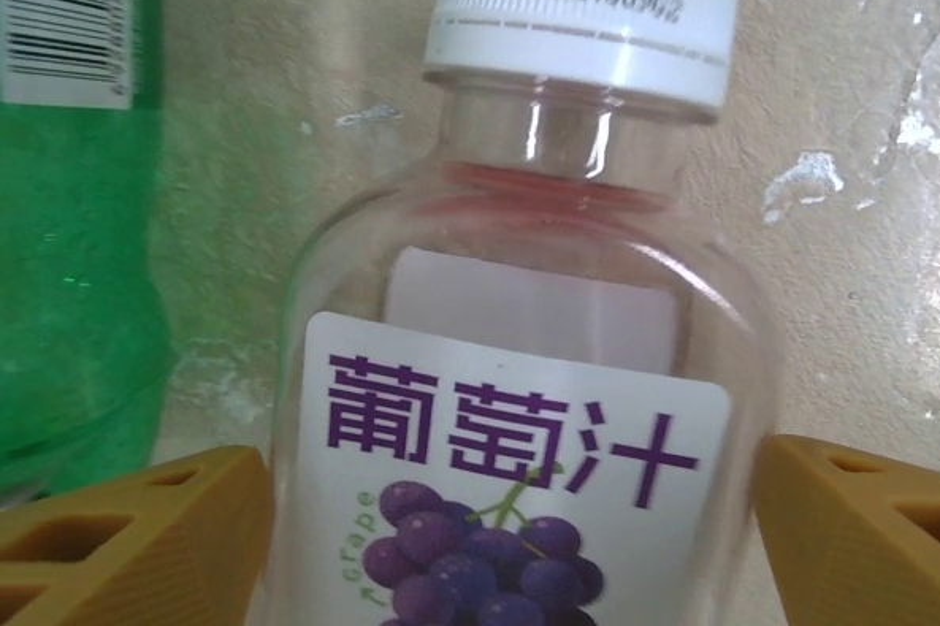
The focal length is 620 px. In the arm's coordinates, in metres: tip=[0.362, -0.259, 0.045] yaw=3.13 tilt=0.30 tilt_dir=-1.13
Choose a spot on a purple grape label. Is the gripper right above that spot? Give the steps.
Purple grape label: pixel (536, 495)
Spot straight below the gripper: (506, 467)
Gap right in the picture ≈ 0.006 m
Gap up in the picture ≈ 0.005 m, after correcting for the viewing angle (in raw pixels, the point is below the landing spot)
Picture right, in the arm's axes = (cos(yaw), sin(yaw)) = (cos(3.13), sin(3.13)) = (-1.000, 0.012)
Picture up, in the arm's axes = (-sin(yaw), cos(yaw)) = (-0.012, -1.000)
Move = gap right × picture right + gap up × picture up = 0.006 × (-1.000, 0.012) + 0.005 × (-0.012, -1.000) = (-0.006, -0.005) m
Target = tip + move = (0.362, -0.259) + (-0.006, -0.005) = (0.356, -0.264) m
Distance to move = √((-0.006)² + (-0.005)²) = 0.008 m
Lined up (within 0.02 m)? 0.008 < 0.02, so yes
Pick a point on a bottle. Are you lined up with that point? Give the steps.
Bottle: pixel (530, 381)
Spot straight below the gripper: (506, 467)
Gap right in the picture ≈ 0.005 m
Gap up in the picture ≈ 0.020 m
Picture right, in the arm's axes = (cos(yaw), sin(yaw)) = (cos(3.13), sin(3.13)) = (-1.000, 0.012)
Picture up, in the arm's axes = (-sin(yaw), cos(yaw)) = (-0.012, -1.000)
Move = gap right × picture right + gap up × picture up = 0.005 × (-1.000, 0.012) + 0.020 × (-0.012, -1.000) = (-0.005, -0.020) m
Target = tip + move = (0.362, -0.259) + (-0.005, -0.020) = (0.357, -0.279) m
Distance to move = √((-0.005)² + (-0.020)²) = 0.021 m
Lined up (within 0.02 m)? 0.021 ≥ 0.02, so no
